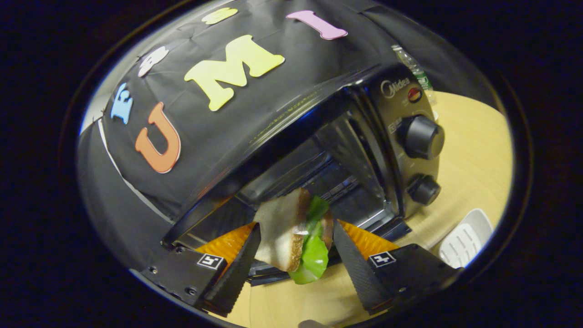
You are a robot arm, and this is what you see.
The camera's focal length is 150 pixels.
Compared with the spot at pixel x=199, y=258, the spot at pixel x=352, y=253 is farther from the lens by 2.5 cm.
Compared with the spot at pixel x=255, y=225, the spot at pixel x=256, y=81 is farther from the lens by 28.9 cm.
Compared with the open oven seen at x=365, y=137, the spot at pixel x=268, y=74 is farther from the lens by 32.5 cm.
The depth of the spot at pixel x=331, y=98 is 6.8 cm.
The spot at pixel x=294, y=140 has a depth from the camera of 7.7 cm.
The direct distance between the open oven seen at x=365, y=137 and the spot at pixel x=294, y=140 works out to 5.4 cm.
